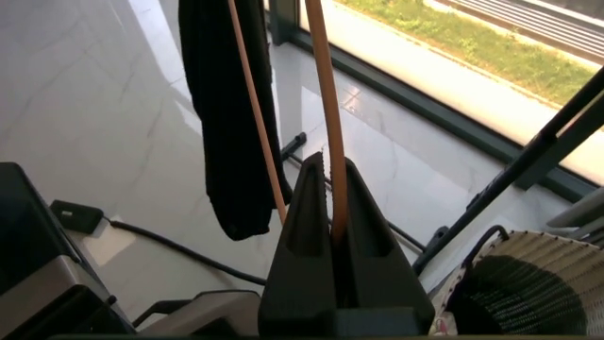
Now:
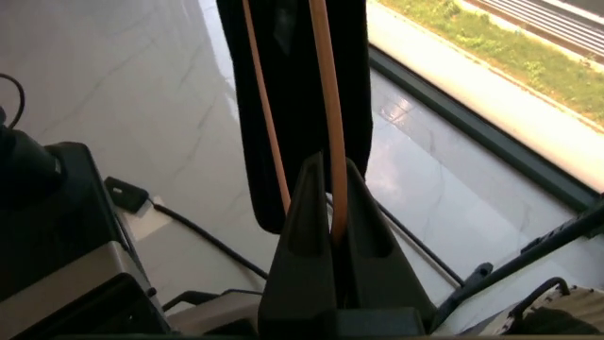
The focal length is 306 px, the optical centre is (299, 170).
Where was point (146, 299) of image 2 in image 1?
[106, 308]
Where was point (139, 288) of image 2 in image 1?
[96, 298]
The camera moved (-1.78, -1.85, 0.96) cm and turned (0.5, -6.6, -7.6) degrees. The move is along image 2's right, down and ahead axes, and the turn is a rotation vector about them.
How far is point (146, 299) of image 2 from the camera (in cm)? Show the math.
In image 1: (106, 308)
Lens distortion: small
Without the rotation = (106, 308) rotated by (-0.5, 6.6, 7.6) degrees = (136, 279)
Parallax in y = 279 - 299 = -20 px
Pixels from centre = 279 - 170 = 109 px
Depth = (focal length × move down - pixels from centre × move ahead) / parallax = (306 × (-1.85) - 109 × 0.96) / (-20) = (-566.1 - 104.64) / (-20) = -670.74 / (-20) = 33.5 cm
